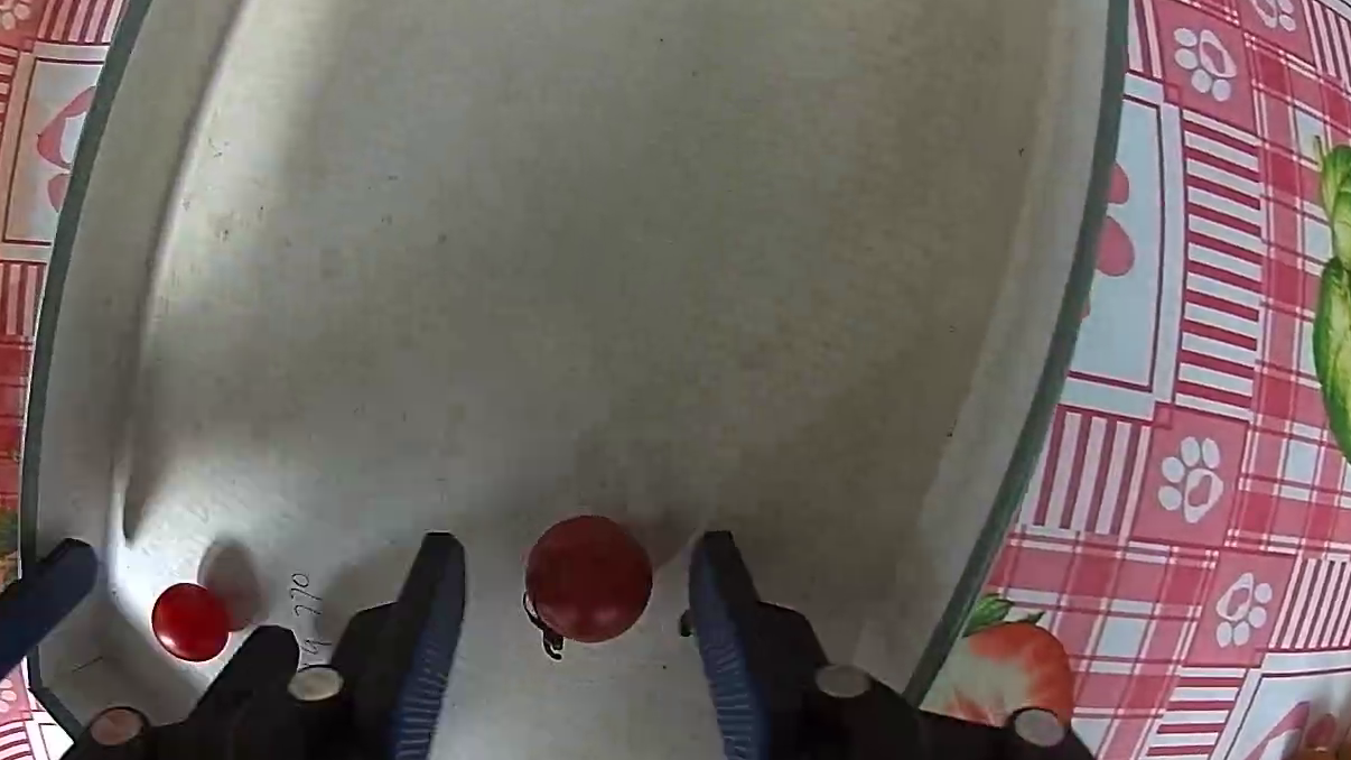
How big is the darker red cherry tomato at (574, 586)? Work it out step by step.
Actual size ≈ 2.4 cm
Edge pixels: (525, 611), (645, 551)
Size in the image = √((645 − 525)² + (611 − 551)²) = 134 px
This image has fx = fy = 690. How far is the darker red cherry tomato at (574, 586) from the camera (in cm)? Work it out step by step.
Distance = focal length × actual size ÷ size in the image = 690 × 2.4 ÷ 134 = 12.4 cm
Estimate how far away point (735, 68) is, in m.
0.12
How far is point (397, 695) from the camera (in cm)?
8.0
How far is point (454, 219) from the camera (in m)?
0.14
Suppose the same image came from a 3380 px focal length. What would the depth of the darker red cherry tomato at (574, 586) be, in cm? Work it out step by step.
Distance = focal length × actual size ÷ size in the image = 3380 × 2.4 ÷ 134 = 60.5 cm
